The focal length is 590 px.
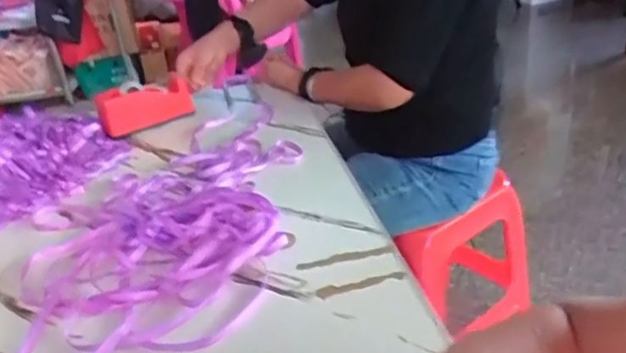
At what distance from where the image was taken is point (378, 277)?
1.935 feet

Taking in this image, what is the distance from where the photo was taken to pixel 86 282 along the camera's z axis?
614 mm

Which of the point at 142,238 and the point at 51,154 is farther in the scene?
the point at 51,154

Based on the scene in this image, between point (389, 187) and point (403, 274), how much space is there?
0.496 metres

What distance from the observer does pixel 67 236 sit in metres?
0.703

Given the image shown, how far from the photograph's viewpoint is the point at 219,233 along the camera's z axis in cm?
65.7

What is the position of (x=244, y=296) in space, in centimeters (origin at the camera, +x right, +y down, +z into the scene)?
(-6.8, 12.0, 59.1)

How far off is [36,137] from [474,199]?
74.4cm

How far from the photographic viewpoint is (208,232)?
2.171 ft

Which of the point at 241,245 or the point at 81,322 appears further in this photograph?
the point at 241,245

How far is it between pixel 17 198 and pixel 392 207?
611 mm

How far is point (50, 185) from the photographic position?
81.6 centimetres

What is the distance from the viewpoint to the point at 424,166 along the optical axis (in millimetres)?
1047

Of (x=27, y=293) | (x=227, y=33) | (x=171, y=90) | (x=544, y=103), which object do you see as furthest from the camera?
(x=544, y=103)

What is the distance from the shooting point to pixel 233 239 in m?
0.647

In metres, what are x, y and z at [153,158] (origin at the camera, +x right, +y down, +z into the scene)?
(-0.244, -0.028, 0.903)

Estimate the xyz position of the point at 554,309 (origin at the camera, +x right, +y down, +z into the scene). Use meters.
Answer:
(0.146, 0.080, 0.357)

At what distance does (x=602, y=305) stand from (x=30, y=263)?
57.1 centimetres

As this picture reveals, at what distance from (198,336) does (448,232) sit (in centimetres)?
68.2

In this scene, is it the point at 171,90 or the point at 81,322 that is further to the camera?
the point at 171,90

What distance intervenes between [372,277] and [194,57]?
67.7 cm

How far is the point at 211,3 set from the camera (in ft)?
9.108

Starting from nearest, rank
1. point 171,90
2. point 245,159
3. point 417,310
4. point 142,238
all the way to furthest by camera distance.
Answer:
point 417,310 → point 142,238 → point 245,159 → point 171,90
